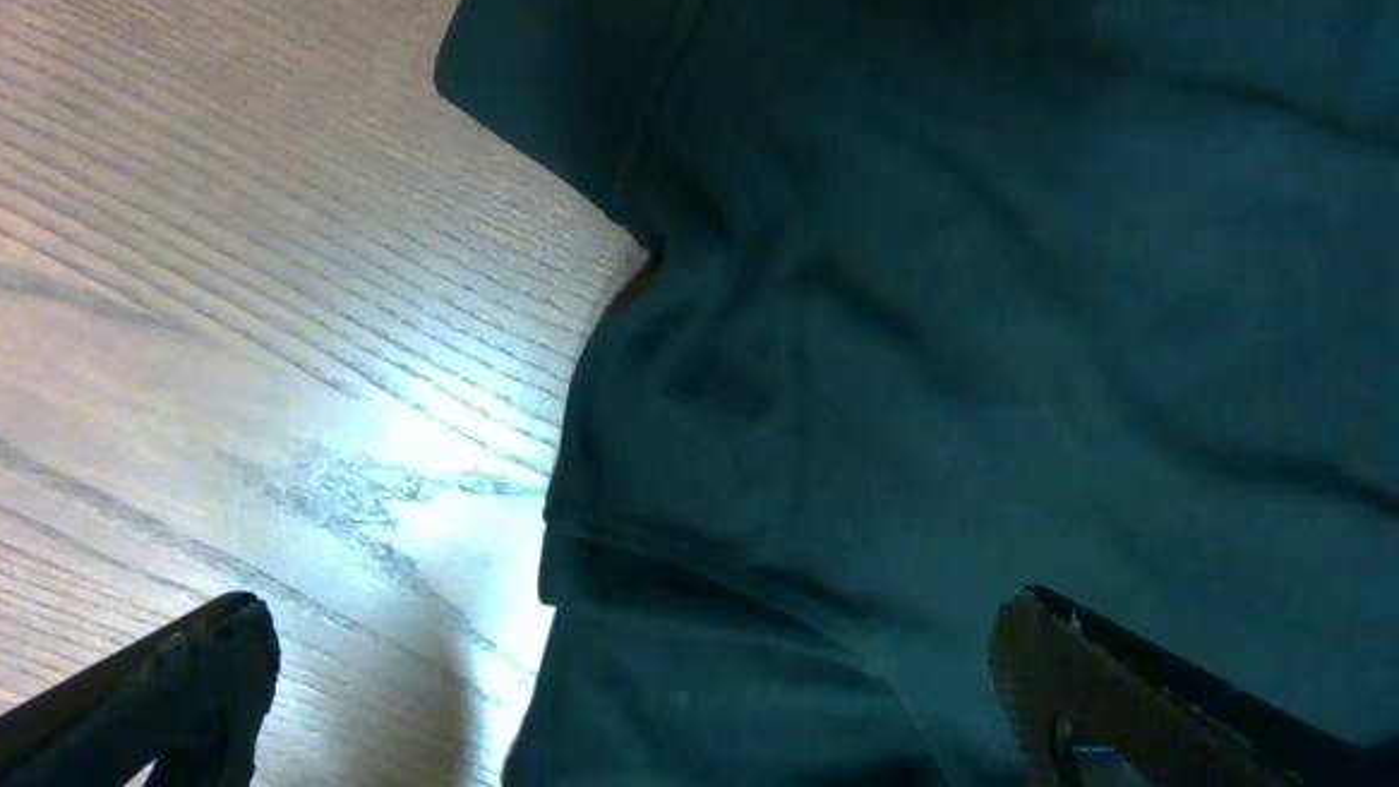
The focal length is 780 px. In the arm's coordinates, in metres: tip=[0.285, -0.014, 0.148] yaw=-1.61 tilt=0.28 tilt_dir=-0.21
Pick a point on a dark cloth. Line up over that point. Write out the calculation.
Dark cloth: at (992, 154)
Going straight down, the gripper lands at: (611, 374)
Error right in the image: about 0.118 m
Error up in the image: about 0.070 m
Image right, in the arm's axes = (cos(yaw), sin(yaw)) = (cos(-1.61), sin(-1.61)) = (-0.039, -0.999)
Image up, in the arm's axes = (-sin(yaw), cos(yaw)) = (0.999, -0.039)
Move = error right * image right + error up * image up = 0.118 * (-0.039, -0.999) + 0.070 * (0.999, -0.039) = (0.065, -0.121) m
New position = tip + move = (0.285, -0.014) + (0.065, -0.121) = (0.350, -0.135) m
Distance to move = sqrt(0.065^2 + (-0.121)^2) = 0.137 m
Already lined up (within 0.02 m)? 0.137 >= 0.02, so no
